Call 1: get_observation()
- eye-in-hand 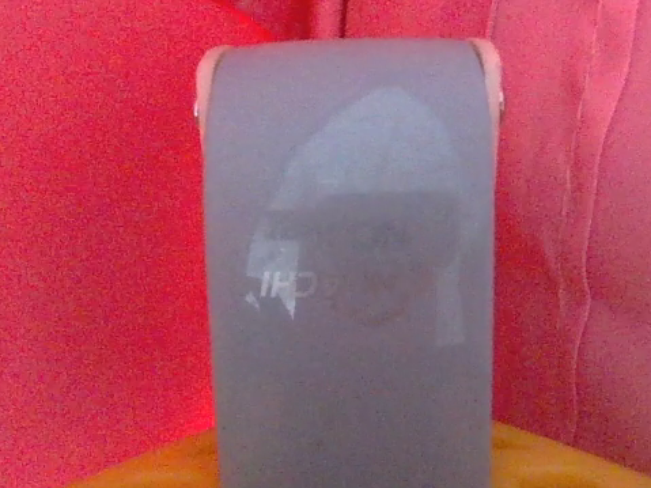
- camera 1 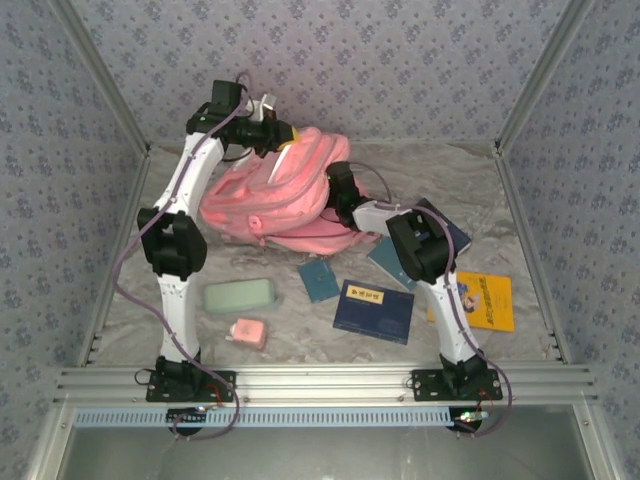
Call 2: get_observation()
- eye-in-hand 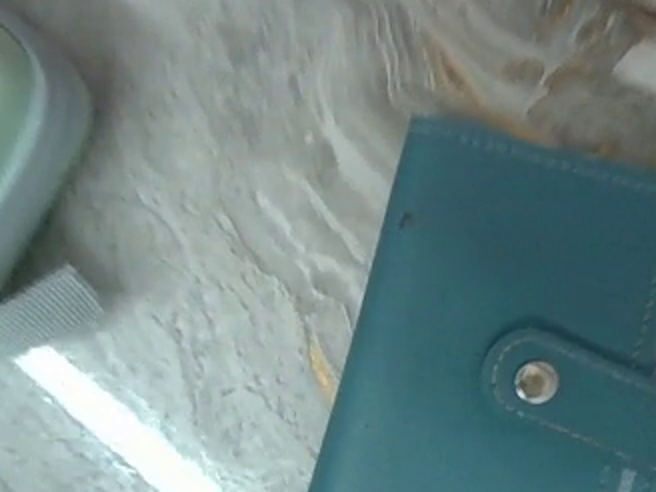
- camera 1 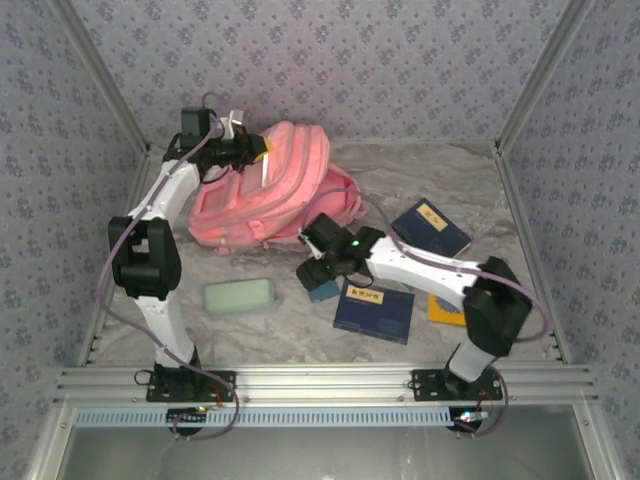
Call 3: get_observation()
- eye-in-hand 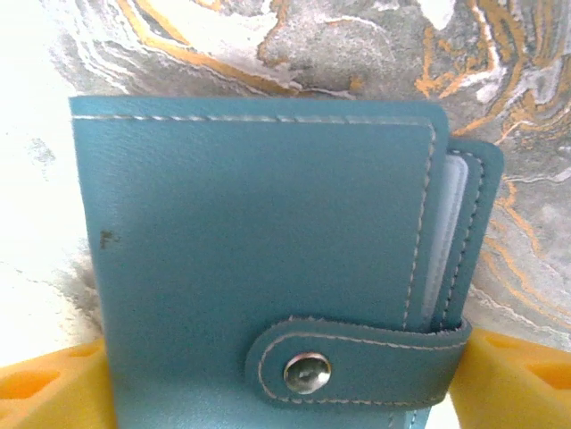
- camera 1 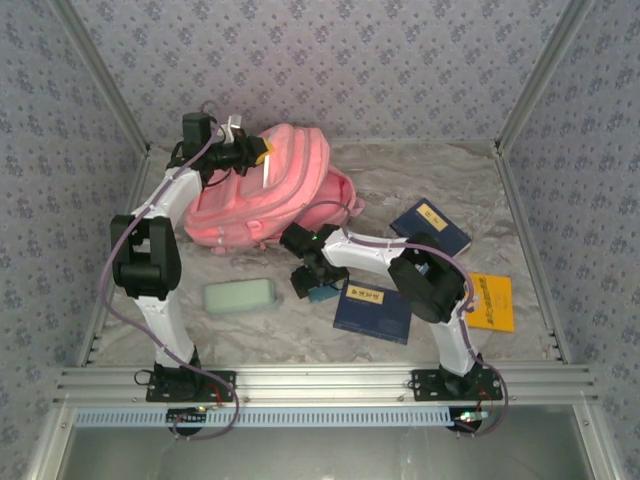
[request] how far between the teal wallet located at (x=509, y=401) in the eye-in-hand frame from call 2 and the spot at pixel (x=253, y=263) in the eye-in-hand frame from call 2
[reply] Approx. 74 millimeters.
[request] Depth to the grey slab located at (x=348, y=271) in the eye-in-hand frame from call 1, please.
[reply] Approx. 59 millimeters.
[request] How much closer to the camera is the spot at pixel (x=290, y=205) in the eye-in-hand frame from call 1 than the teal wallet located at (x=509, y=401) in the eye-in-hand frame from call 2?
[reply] 113 millimeters.
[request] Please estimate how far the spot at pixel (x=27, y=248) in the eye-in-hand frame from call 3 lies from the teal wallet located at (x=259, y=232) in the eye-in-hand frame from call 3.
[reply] Approx. 61 millimeters.
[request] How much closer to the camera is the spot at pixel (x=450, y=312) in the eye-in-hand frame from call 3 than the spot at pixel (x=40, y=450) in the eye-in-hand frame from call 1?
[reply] 55 millimeters.
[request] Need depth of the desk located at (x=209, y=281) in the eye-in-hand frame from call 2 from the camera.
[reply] Approx. 206 millimeters.
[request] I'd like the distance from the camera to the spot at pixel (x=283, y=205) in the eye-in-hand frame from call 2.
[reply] Approx. 203 millimeters.
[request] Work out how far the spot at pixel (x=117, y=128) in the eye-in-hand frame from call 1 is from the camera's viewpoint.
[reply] Approx. 140 millimeters.
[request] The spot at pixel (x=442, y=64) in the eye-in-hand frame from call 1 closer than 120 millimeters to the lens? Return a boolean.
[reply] True
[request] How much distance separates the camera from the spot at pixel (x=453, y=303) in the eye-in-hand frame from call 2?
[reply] Approx. 181 millimeters.
